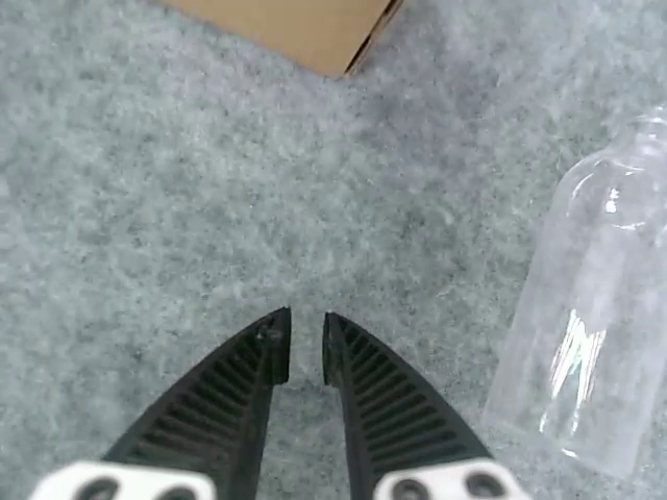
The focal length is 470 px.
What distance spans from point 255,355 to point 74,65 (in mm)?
96

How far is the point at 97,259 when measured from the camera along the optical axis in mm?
130

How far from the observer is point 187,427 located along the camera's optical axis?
0.089 meters

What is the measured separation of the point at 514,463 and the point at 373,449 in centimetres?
9.3

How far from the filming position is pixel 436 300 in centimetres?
15.3

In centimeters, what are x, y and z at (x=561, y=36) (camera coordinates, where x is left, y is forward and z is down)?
(-8.0, 17.2, -7.8)

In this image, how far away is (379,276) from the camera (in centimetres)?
14.9

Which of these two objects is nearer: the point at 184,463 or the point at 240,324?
the point at 184,463

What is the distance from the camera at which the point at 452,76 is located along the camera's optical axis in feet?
0.526

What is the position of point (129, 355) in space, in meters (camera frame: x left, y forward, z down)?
(0.058, 0.129, 0.029)

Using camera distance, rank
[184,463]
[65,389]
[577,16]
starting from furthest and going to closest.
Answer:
[577,16]
[65,389]
[184,463]

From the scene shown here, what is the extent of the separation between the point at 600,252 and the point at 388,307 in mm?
83

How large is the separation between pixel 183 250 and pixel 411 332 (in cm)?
7.4

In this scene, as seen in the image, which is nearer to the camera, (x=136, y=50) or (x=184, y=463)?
(x=184, y=463)

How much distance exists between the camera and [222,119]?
14.1 cm

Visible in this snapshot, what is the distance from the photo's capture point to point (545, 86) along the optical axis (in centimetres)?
16.9

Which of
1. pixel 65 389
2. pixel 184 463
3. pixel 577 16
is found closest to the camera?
pixel 184 463

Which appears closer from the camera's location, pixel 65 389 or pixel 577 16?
pixel 65 389

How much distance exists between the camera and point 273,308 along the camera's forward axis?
140 mm

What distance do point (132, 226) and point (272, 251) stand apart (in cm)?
3.9

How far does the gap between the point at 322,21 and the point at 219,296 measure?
0.082 meters

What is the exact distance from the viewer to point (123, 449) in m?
0.082

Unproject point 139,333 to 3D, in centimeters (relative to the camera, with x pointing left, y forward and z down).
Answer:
(5.6, 13.1, 2.3)
